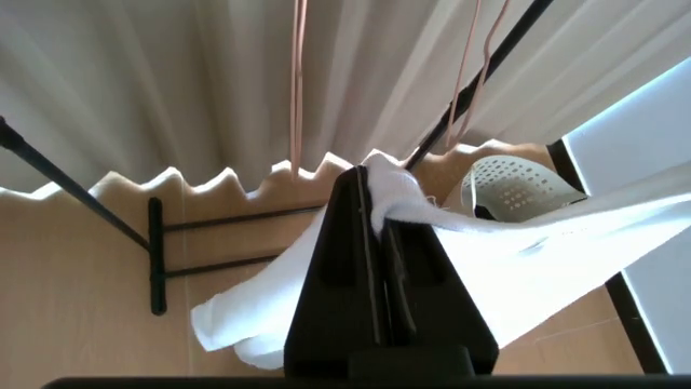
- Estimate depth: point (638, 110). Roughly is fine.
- Around 1.3 m.
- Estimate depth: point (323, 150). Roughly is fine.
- Around 1.3 m.
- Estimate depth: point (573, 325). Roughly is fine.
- Around 1.4 m.
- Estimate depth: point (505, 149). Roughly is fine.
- Around 1.7 m.
